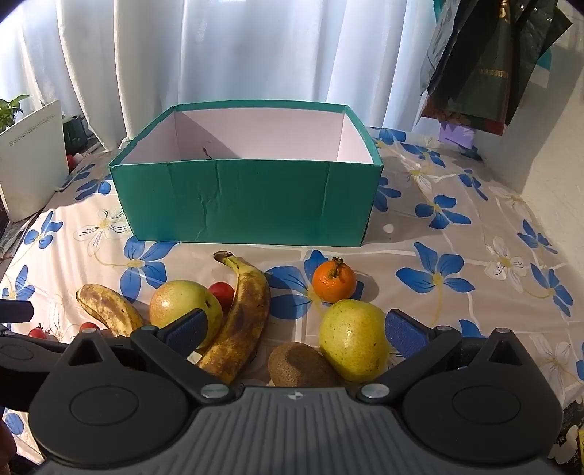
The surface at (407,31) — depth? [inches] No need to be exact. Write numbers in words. Seventeen inches.
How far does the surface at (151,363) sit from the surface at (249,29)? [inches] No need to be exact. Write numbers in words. Twenty-four inches.
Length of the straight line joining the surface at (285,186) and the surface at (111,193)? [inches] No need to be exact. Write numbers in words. Thirteen inches.
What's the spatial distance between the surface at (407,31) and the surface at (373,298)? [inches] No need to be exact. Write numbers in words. Twenty-three inches.
